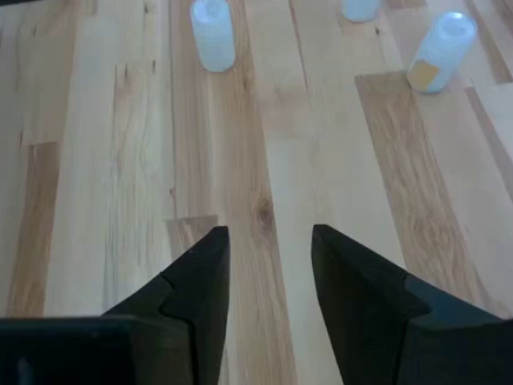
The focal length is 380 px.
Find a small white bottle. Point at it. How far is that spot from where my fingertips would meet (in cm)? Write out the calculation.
Where the fingertips would meet: at (270, 245), depth ≈ 11.0 cm
Small white bottle: at (210, 10), depth ≈ 30.6 cm
Forward = object depth - fingertip depth = 30.6 - 11.0 = 19.6 cm
Right of the fingertips ≈ -3.1 cm
Down from the fingertips ≈ -15.4 cm
Distance = sqrt(forward^2 + right^2 + down^2) = sqrt(19.6^2 + (-3.1)^2 + (-15.4)^2) = 25.1 cm
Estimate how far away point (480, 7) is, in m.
0.367
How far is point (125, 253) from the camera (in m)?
0.288
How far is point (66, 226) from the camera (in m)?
0.301
